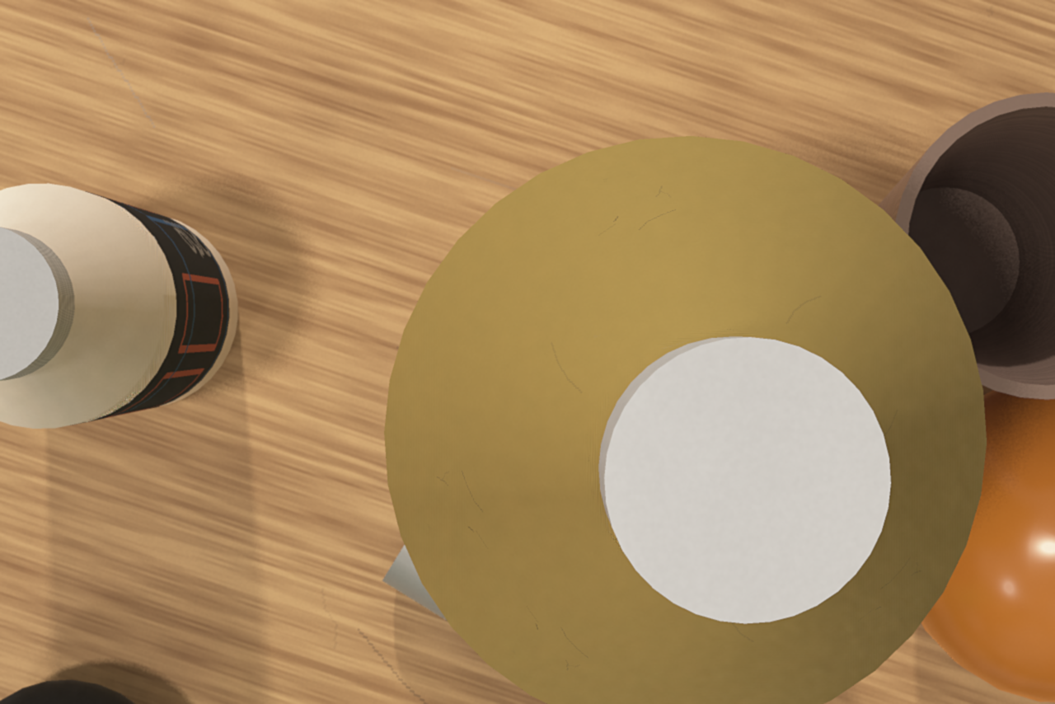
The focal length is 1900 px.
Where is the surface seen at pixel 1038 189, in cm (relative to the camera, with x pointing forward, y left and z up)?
(47.1, -12.7, 4.0)

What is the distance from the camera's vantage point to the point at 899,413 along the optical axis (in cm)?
24.1

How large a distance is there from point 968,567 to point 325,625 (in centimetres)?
17.2

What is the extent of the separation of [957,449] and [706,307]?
0.054 metres

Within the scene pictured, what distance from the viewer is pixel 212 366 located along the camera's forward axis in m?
0.494

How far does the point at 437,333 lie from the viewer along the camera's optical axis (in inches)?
10.54

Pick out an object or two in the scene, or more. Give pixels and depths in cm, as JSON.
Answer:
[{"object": "cup", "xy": [993, 235], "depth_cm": 50.5}]

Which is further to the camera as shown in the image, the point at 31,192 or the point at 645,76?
the point at 645,76

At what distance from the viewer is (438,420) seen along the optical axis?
0.857ft

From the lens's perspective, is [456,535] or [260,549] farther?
[260,549]

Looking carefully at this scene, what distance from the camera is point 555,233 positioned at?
26.0cm

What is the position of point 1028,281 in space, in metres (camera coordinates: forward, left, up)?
(0.497, -0.131, 0.018)

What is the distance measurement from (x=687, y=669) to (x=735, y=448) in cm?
6.0

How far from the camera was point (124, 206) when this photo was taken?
16.80 inches

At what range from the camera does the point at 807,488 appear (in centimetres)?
19.9

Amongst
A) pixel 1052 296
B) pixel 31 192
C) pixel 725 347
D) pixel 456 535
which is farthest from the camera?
pixel 1052 296

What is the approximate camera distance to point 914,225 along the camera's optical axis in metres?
0.505

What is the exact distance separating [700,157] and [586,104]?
0.242 m
